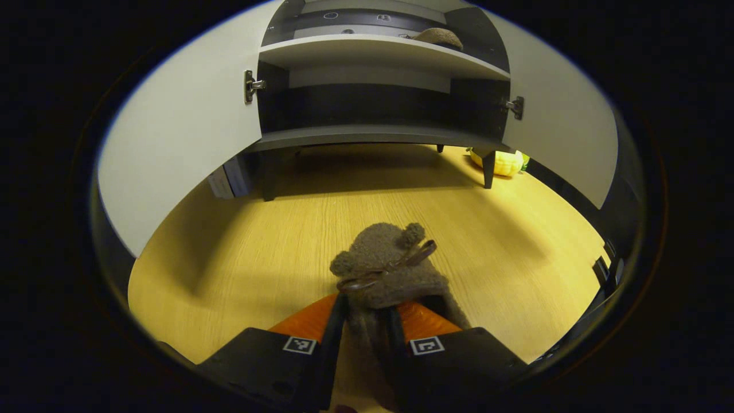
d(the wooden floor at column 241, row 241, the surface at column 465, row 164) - 590 millimetres
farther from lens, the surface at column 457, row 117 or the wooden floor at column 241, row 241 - the surface at column 457, row 117
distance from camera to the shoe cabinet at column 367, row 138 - 248 millimetres
